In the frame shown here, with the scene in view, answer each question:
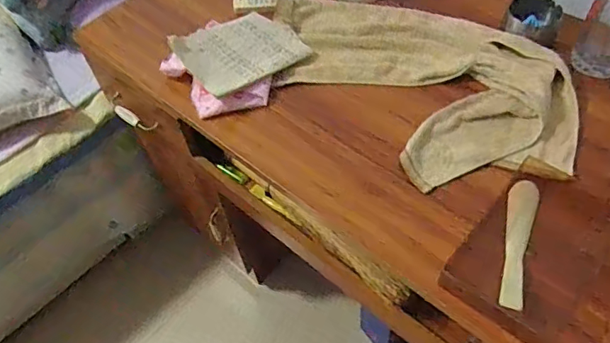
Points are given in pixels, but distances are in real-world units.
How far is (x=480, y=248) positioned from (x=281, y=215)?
0.32 m

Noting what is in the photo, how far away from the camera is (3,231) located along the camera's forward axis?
1060 mm

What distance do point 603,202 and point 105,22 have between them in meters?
0.86

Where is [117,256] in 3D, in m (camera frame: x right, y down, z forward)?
(-0.505, 0.228, 1.354)

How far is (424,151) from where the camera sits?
702 mm

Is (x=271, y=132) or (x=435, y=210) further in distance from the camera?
(x=271, y=132)

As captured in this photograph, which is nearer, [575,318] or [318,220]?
[575,318]

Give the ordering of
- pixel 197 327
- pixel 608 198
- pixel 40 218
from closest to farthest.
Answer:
pixel 608 198 → pixel 40 218 → pixel 197 327

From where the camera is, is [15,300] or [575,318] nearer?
[575,318]

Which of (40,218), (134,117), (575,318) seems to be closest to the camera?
(575,318)

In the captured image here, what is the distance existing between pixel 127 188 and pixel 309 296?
1.821 feet

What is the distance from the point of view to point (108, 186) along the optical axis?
1.22m

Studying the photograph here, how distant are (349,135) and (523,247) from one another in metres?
0.28

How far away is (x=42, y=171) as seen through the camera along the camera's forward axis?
1.06 meters

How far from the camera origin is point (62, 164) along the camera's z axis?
1.08 m

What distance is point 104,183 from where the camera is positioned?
120.3 cm

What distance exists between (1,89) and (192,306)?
2.392ft

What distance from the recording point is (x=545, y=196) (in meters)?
0.65

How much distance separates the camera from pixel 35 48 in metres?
1.15

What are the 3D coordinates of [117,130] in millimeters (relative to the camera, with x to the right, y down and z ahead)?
(-424, -94, 1137)

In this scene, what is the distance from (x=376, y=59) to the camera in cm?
81.7

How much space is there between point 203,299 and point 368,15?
0.91 m

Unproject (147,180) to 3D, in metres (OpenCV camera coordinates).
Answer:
(-0.404, 0.023, 1.288)
